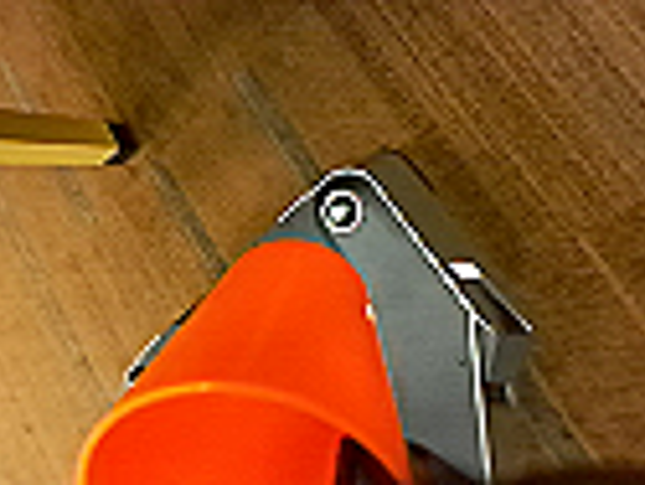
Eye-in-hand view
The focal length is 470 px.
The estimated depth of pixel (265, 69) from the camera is 93.7 cm.
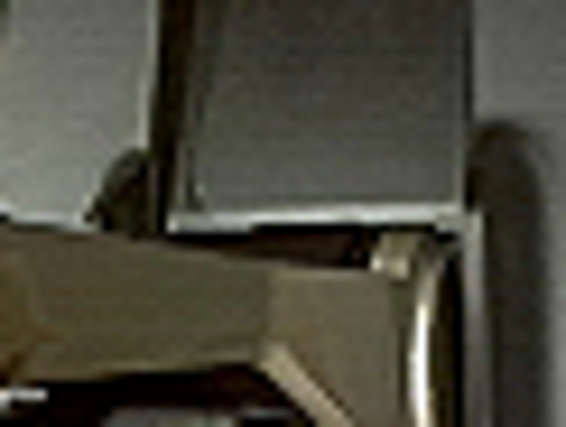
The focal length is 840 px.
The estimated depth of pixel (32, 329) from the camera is 15.3 cm.
